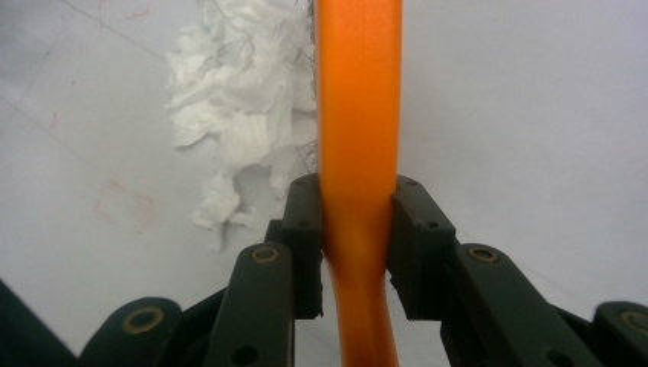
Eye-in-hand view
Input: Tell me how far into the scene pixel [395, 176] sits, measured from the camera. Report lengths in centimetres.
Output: 9.3 centimetres
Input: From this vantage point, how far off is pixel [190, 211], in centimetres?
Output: 21.4 centimetres
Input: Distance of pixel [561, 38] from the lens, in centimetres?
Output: 17.7 centimetres
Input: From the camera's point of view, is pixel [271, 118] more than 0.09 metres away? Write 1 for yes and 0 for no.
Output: 1
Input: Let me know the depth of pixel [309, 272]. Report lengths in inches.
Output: 3.1 inches
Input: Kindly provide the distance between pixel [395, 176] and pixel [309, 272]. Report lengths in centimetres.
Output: 3.6 centimetres
